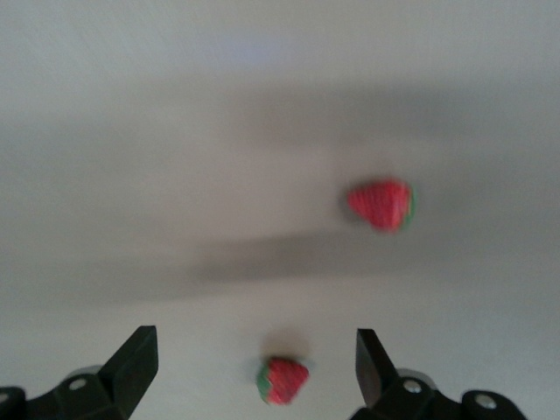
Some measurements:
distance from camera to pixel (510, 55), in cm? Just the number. 18.3
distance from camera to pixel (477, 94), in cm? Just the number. 19.0
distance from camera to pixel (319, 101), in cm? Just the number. 18.9
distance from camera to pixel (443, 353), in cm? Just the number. 26.5
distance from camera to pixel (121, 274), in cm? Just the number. 22.6
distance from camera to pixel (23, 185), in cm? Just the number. 20.0
